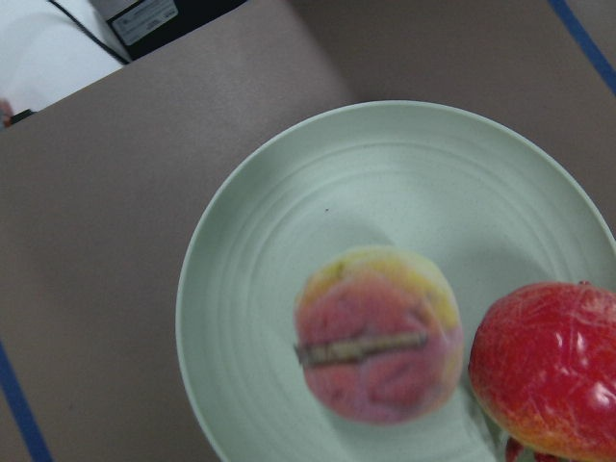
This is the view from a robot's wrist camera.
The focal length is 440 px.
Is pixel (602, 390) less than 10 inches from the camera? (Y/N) Y
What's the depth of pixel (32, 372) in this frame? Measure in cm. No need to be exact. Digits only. 25
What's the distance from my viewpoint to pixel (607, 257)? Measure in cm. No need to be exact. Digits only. 22
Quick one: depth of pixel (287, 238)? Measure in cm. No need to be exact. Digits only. 25
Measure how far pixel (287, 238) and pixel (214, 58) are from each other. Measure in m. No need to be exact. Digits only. 0.13
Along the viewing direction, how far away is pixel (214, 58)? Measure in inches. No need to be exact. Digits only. 11
